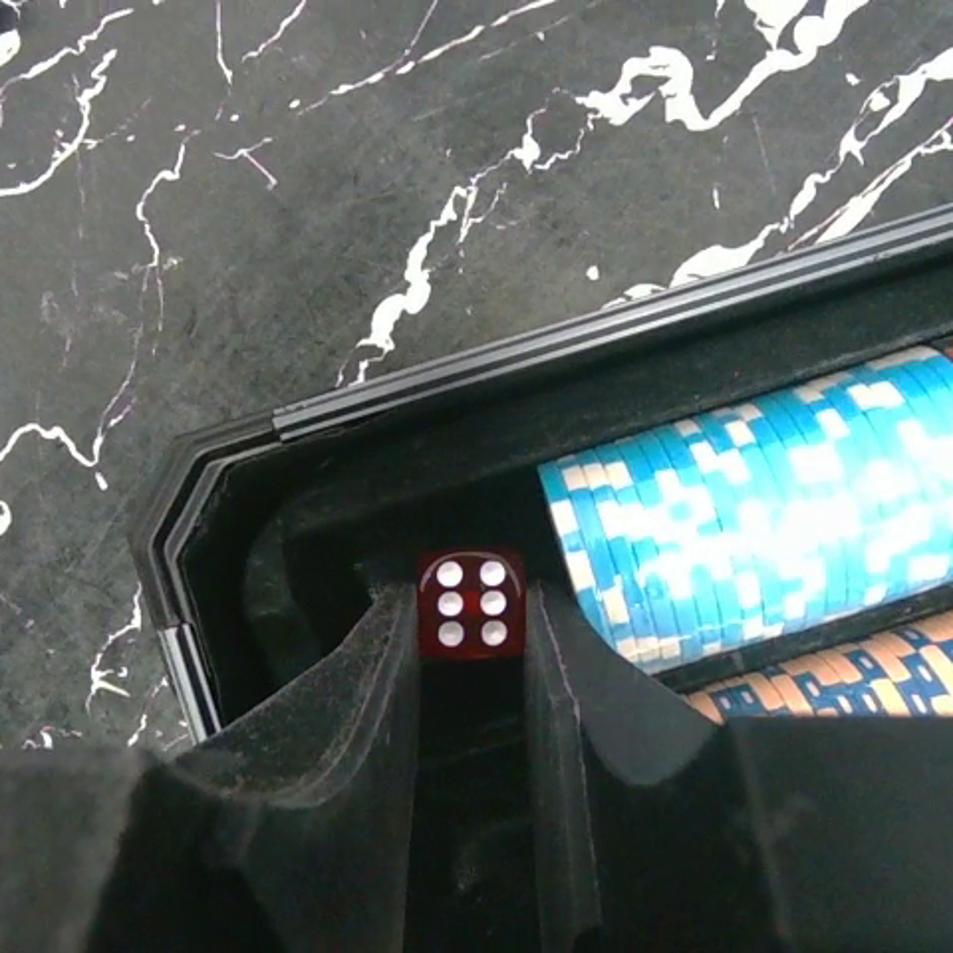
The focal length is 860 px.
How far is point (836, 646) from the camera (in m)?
0.145
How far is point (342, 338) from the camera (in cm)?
17.7
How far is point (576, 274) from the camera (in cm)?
17.6
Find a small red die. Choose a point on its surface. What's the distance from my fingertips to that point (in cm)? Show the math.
Where the fingertips would meet: at (475, 596), depth ≈ 14.9 cm
Small red die: at (469, 594), depth ≈ 14.2 cm
Forward = object depth - fingertip depth = 14.2 - 14.9 = -0.7 cm
Right of the fingertips ≈ -0.1 cm
Down from the fingertips ≈ -0.1 cm
Total distance = sqrt(forward^2 + right^2 + down^2) = sqrt((-0.7)^2 + (-0.1)^2 + (-0.1)^2) = 0.7 cm
